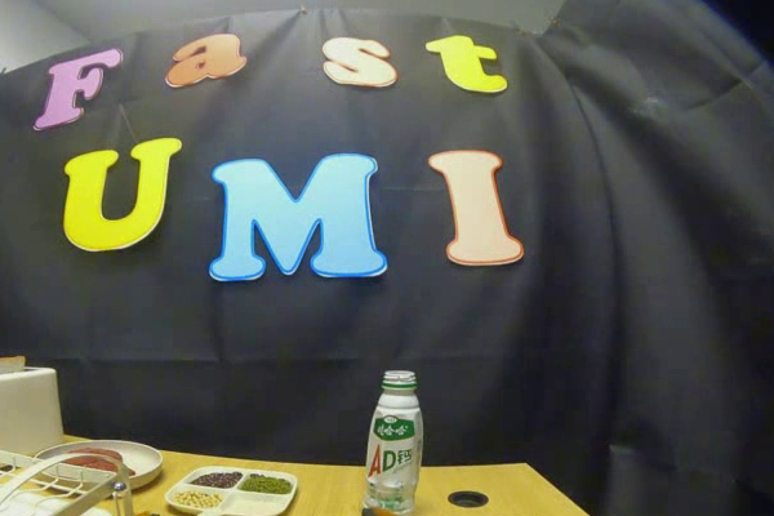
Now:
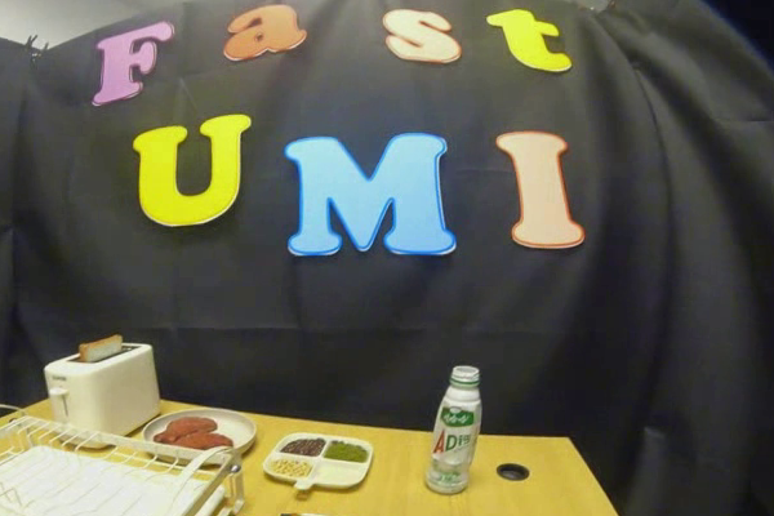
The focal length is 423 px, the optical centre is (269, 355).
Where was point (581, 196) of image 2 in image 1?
[518, 212]
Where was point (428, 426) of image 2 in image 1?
[363, 455]
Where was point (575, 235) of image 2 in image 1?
[514, 251]
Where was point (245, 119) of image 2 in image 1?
[176, 142]
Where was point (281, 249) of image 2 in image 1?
[203, 274]
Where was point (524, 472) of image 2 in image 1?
[481, 499]
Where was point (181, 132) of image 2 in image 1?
[112, 155]
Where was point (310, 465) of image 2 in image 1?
[221, 496]
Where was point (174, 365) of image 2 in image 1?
[84, 398]
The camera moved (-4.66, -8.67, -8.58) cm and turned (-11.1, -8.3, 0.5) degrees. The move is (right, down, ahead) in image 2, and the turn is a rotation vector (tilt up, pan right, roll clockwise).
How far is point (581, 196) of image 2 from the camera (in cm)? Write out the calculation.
Match in image 1: (518, 212)
Lens distortion: too large to triangulate
Depth ≈ 63.4 cm
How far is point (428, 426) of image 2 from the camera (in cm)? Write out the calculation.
Match in image 1: (363, 455)
Lens distortion: too large to triangulate
Depth ≈ 86.8 cm
